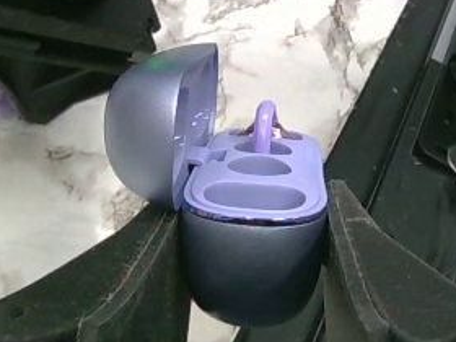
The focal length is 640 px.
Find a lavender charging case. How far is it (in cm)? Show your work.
Location: (246, 186)
Edge pixels: (153, 56), (305, 301)
Apparent size = √((305 - 153)² + (301 - 56)²) = 288 px
Physical size ≈ 5.3 cm
Distance from the camera = focal length × physical size / apparent size = 640 × 5.3 / 288 = 11.8 cm
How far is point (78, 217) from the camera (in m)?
0.31
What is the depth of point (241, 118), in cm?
38.5
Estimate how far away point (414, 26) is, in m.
0.52
